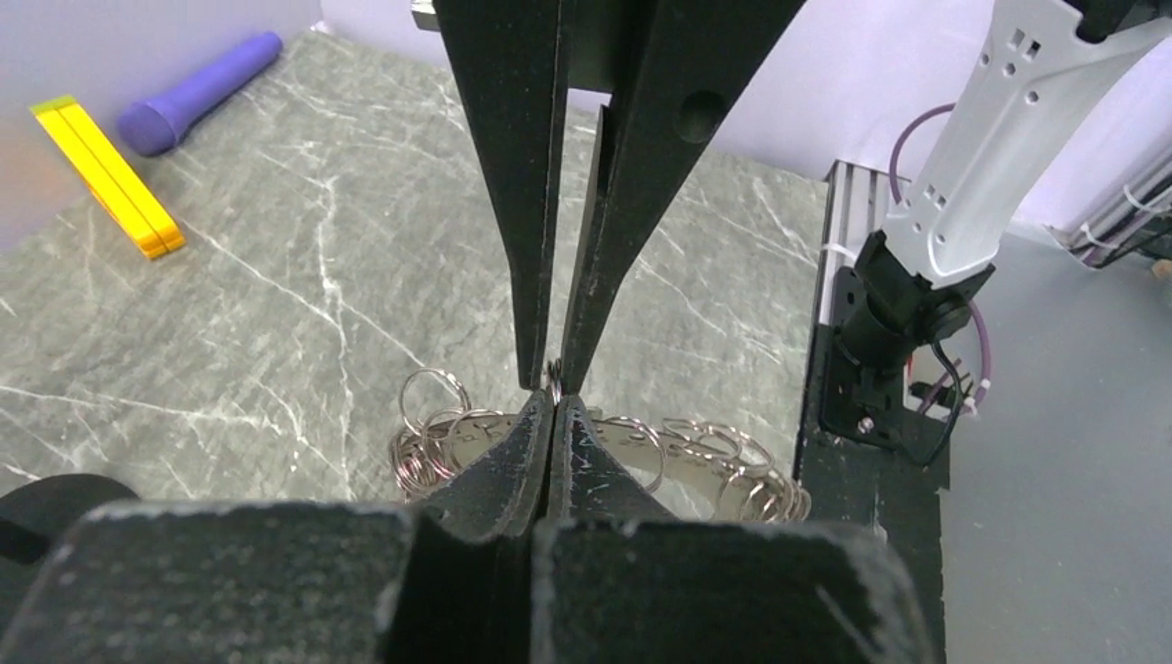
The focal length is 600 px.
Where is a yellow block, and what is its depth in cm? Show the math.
Pixel: (119, 190)
Edges: (91, 189), (125, 161)
Span in pixels = √((125 - 91)² + (189 - 161)²) = 44 px
Physical span ≈ 3.6 cm
Depth = focal length × physical span / span in pixels = 600 × 3.6 / 44 = 49.1 cm
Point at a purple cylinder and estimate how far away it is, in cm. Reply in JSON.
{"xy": [156, 121], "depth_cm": 58.9}
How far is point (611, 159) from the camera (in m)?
0.11
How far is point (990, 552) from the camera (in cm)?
45.7
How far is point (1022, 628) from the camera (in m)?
0.43
